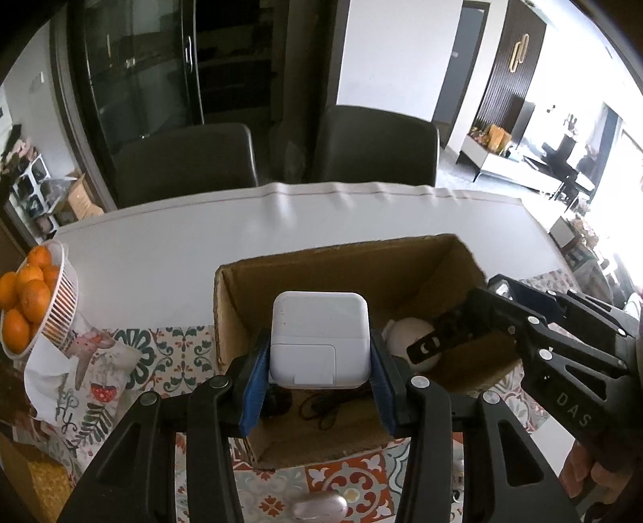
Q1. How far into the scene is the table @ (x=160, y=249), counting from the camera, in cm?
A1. 37.8cm

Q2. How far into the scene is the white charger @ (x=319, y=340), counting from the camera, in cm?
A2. 10.3cm

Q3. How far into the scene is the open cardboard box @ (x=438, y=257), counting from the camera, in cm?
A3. 25.2cm

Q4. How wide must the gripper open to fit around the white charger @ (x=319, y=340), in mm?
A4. 43mm

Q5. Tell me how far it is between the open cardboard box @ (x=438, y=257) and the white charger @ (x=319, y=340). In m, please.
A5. 0.205m

